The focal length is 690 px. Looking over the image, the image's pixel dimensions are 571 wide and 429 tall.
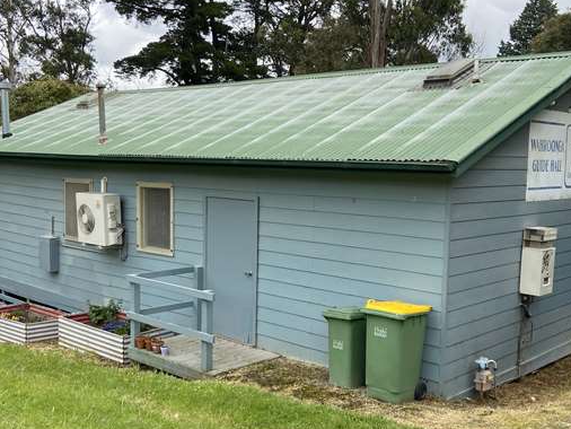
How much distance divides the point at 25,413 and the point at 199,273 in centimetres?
382

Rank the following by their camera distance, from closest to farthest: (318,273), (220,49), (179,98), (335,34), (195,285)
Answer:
(318,273) → (195,285) → (179,98) → (335,34) → (220,49)

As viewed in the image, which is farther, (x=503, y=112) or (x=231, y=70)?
(x=231, y=70)

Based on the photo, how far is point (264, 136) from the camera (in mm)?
8768

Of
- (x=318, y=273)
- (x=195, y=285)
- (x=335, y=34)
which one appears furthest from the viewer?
(x=335, y=34)

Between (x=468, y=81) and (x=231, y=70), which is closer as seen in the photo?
(x=468, y=81)

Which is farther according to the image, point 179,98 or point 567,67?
point 179,98

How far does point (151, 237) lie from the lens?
10.1 meters

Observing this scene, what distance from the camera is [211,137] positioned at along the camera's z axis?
31.1 feet

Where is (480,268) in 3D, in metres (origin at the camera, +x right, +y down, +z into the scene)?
(2.01, 0.55, 7.04)

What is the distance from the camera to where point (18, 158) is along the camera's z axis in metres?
12.3

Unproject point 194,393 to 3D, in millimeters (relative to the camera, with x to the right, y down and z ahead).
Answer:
(-851, 1678, 6425)

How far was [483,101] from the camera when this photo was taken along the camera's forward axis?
7640 mm

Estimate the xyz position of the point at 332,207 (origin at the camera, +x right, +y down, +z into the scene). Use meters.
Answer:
(0.52, -0.08, 7.57)

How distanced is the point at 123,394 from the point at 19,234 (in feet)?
23.7

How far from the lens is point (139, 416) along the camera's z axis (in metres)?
5.62

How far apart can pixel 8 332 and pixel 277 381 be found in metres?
5.01

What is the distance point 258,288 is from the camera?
8.40 meters

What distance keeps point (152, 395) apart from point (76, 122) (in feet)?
27.1

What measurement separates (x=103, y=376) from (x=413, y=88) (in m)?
5.23

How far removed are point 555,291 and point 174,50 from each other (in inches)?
1123

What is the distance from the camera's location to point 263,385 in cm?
706

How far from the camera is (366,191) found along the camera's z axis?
7232 millimetres
